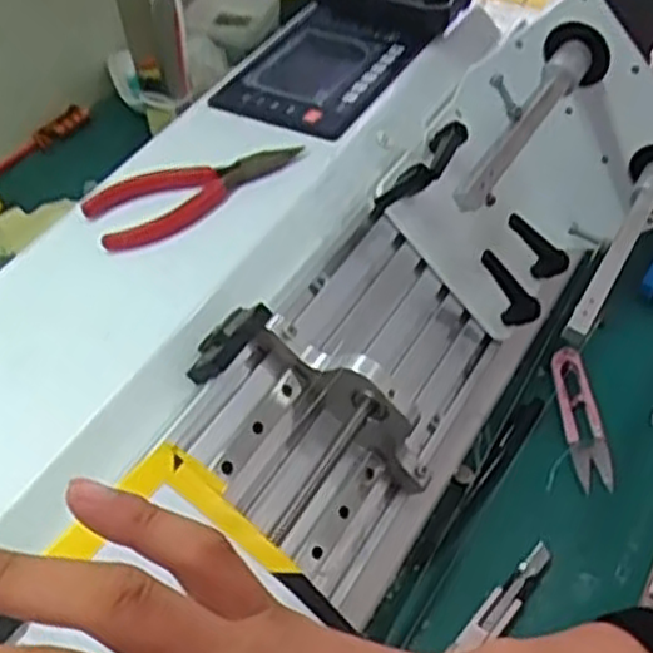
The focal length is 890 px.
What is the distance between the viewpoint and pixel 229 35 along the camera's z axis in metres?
0.86

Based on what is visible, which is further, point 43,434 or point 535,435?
point 535,435

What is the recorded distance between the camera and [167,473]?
369 millimetres

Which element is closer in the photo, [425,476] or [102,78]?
[425,476]

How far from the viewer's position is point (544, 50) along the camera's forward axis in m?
0.48

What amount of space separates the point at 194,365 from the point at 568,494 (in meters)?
0.23

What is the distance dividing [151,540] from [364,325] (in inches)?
10.61

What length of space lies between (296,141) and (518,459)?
0.23m

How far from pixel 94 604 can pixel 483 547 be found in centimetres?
28.3

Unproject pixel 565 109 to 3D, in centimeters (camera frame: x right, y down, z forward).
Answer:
(13.3, -12.0, 49.3)

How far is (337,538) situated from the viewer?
1.389ft

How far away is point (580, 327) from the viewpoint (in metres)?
0.42

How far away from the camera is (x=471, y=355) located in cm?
51.4

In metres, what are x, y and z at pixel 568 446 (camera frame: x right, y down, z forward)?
(0.144, 0.071, 0.517)

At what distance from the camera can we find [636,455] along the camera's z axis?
1.687ft

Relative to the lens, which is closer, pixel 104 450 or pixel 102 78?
pixel 104 450

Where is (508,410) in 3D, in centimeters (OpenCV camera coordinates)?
(11.2, 5.2, 54.2)

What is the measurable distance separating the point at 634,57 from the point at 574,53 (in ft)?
0.10

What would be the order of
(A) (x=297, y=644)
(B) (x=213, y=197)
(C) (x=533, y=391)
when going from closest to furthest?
(A) (x=297, y=644), (B) (x=213, y=197), (C) (x=533, y=391)

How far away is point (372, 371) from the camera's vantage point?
0.41 m

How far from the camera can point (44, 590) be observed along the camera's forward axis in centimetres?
24.6

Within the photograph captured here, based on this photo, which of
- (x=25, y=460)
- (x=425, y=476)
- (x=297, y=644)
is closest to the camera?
(x=297, y=644)
